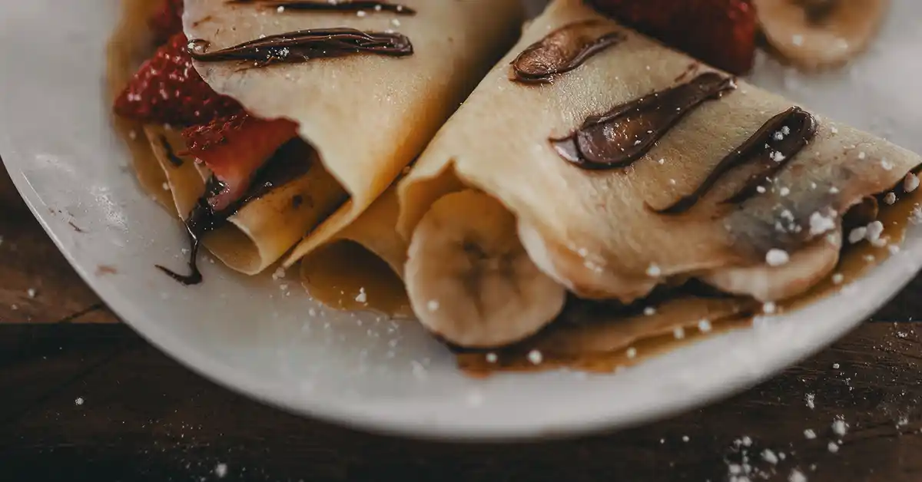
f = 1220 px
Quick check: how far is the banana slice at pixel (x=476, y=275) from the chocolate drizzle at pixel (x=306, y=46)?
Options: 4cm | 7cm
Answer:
7cm
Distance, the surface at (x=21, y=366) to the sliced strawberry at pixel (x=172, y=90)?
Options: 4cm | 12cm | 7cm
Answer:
7cm
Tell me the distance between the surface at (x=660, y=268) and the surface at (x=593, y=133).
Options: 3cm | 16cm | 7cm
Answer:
3cm
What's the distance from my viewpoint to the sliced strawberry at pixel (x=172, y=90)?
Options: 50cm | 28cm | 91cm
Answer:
28cm
